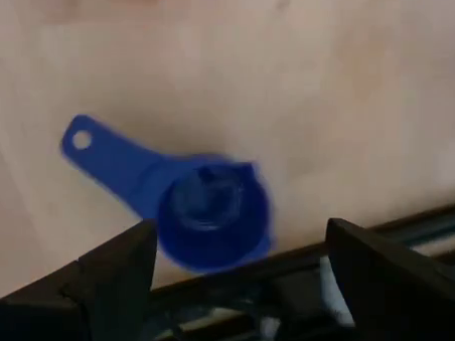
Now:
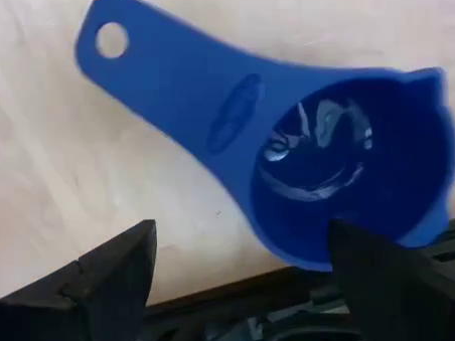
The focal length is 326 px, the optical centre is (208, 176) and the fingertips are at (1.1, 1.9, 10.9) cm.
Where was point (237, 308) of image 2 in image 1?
[161, 303]
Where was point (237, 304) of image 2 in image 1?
[161, 301]
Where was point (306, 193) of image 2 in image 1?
[202, 223]
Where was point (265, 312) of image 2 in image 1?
[178, 306]
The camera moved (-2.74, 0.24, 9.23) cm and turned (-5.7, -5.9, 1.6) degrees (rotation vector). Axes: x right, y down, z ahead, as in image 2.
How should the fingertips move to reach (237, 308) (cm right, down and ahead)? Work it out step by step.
In image 1: (161, 303)
Lens distortion: small
Without the rotation = (161, 303) rotated by (5.7, 5.9, -1.6) degrees = (199, 267)
Shift in y = 267 - 308 = -41 px
Pixels from centre = 267 - 176 = 91 px
Depth = (focal length · move down - pixels from centre · move ahead) / shift = (326 · 0.24 - 91 · 9.23) / (-41) = (78.24 - 839.93) / (-41) = -761.69 / (-41) = 18.6 cm
Right of the camera = (x - centre x) · depth / focal length = (237 - 208) · 18.6 / 326 = 1.7 cm
Down from the camera = (y - centre y) · depth / focal length = (308 - 176) · 18.6 / 326 = 7.5 cm
From the fingertips = (right, down, depth) - fingertips = (1.7, 7.5, 18.6) - (1.1, 1.9, 10.9) = (0.6, 5.6, 7.7) cm
Between the fingers? no
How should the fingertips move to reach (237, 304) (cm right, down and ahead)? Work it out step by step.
In image 1: (161, 301)
Lens distortion: small
Without the rotation = (161, 301) rotated by (5.7, 5.9, -1.6) degrees = (199, 265)
Shift in y = 265 - 304 = -39 px
Pixels from centre = 265 - 176 = 89 px
Depth = (focal length · move down - pixels from centre · move ahead) / shift = (326 · 0.24 - 89 · 9.23) / (-39) = (78.24 - 821.47) / (-39) = -743.23 / (-39) = 19.1 cm
Right of the camera = (x - centre x) · depth / focal length = (237 - 208) · 19.1 / 326 = 1.7 cm
Down from the camera = (y - centre y) · depth / focal length = (304 - 176) · 19.1 / 326 = 7.5 cm
From the fingertips = (right, down, depth) - fingertips = (1.7, 7.5, 19.1) - (1.1, 1.9, 10.9) = (0.6, 5.6, 8.2) cm
Between the fingers? no
